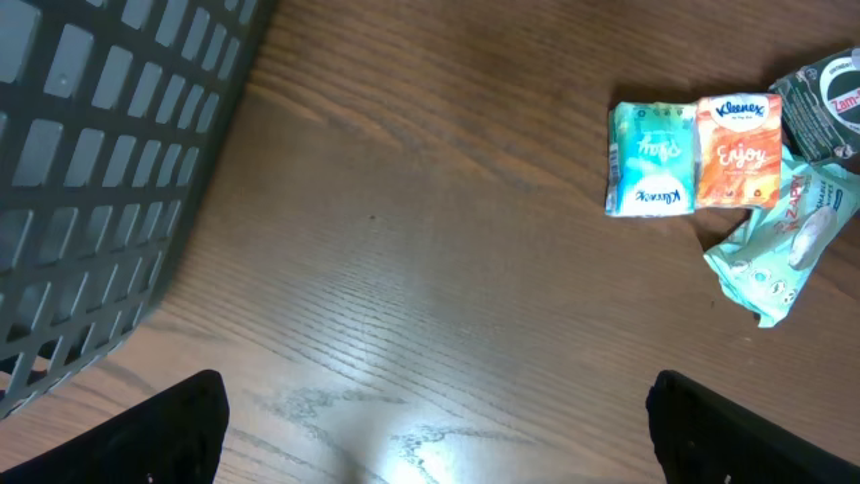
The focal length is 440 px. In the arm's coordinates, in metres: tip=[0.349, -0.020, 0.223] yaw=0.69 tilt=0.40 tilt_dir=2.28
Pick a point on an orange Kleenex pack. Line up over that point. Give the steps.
Orange Kleenex pack: pixel (739, 127)
Where the gripper would land: (435, 270)
Offset right in the image ≈ 0.196 m
Offset up in the image ≈ 0.100 m
Image right, in the arm's axes = (cos(yaw), sin(yaw)) = (cos(0.69), sin(0.69)) = (0.771, 0.637)
Image up, in the arm's axes = (-sin(yaw), cos(yaw)) = (-0.637, 0.771)
Move = offset right · image right + offset up · image up = 0.196 · (0.771, 0.637) + 0.100 · (-0.637, 0.771) = (0.087, 0.202) m
Goal = tip + move = (0.349, -0.020) + (0.087, 0.202) = (0.436, 0.182) m
Length of the move = √(0.087² + 0.202²) = 0.220 m
Lined up before the move (within 0.02 m)? 0.220 ≥ 0.02, so no
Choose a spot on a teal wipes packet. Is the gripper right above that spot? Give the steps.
Teal wipes packet: pixel (762, 261)
Where the gripper would land: (435, 270)
Offset right in the image ≈ 0.215 m
Offset up in the image ≈ 0.012 m
Image right, in the arm's axes = (cos(yaw), sin(yaw)) = (cos(0.69), sin(0.69)) = (0.771, 0.637)
Image up, in the arm's axes = (-sin(yaw), cos(yaw)) = (-0.637, 0.771)
Move = offset right · image right + offset up · image up = 0.215 · (0.771, 0.637) + 0.012 · (-0.637, 0.771) = (0.158, 0.146) m
Goal = tip + move = (0.349, -0.020) + (0.158, 0.146) = (0.507, 0.126) m
Length of the move = √(0.158² + 0.146²) = 0.215 m
Lined up (within 0.02 m)? 0.215 ≥ 0.02, so no
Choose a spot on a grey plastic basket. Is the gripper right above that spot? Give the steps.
Grey plastic basket: pixel (124, 71)
Where the gripper would land: (435, 270)
Offset right in the image ≈ -0.133 m
Offset up in the image ≈ 0.099 m
Image right, in the arm's axes = (cos(yaw), sin(yaw)) = (cos(0.69), sin(0.69)) = (0.771, 0.637)
Image up, in the arm's axes = (-sin(yaw), cos(yaw)) = (-0.637, 0.771)
Move = offset right · image right + offset up · image up = -0.133 · (0.771, 0.637) + 0.099 · (-0.637, 0.771) = (-0.166, -0.008) m
Goal = tip + move = (0.349, -0.020) + (-0.166, -0.008) = (0.183, -0.028) m
Length of the move = √((-0.166)² + (-0.008)²) = 0.166 m
Lined up (within 0.02 m)? 0.166 ≥ 0.02, so no
